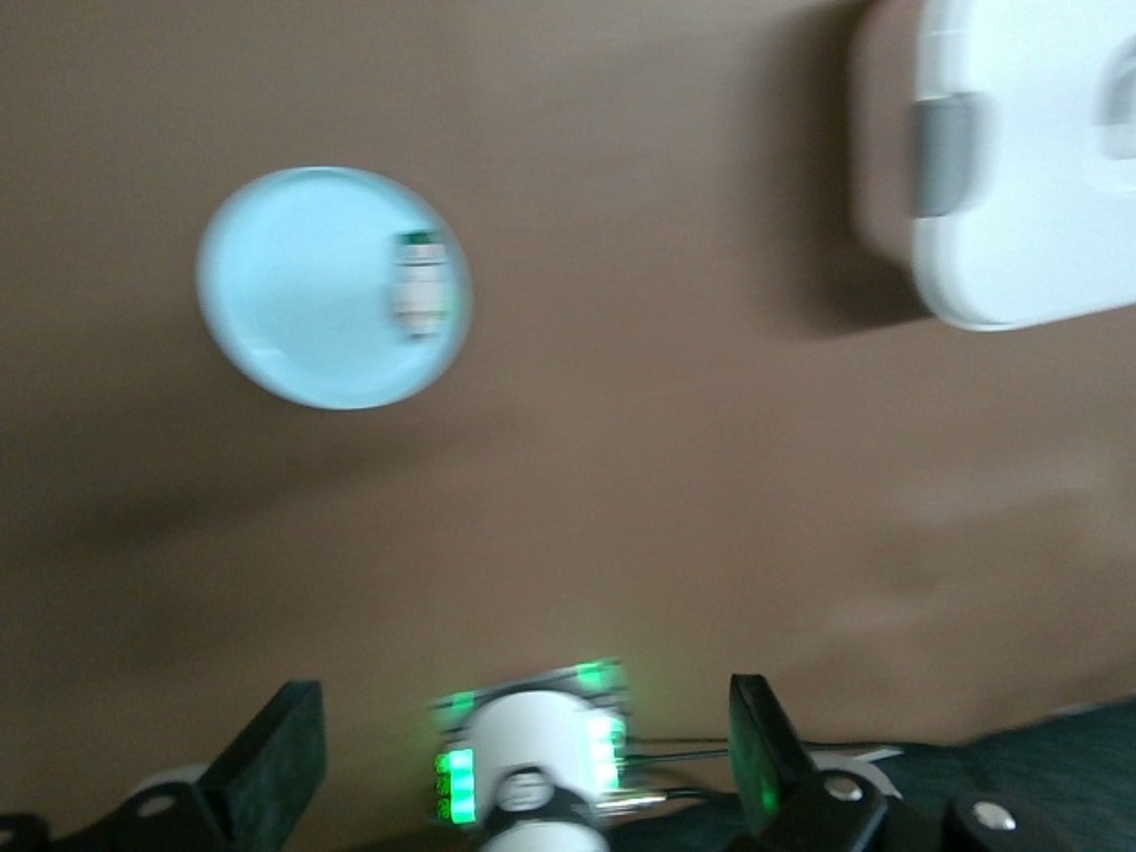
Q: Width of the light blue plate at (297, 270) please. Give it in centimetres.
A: 20.2 cm.
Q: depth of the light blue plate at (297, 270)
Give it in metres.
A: 0.522 m.
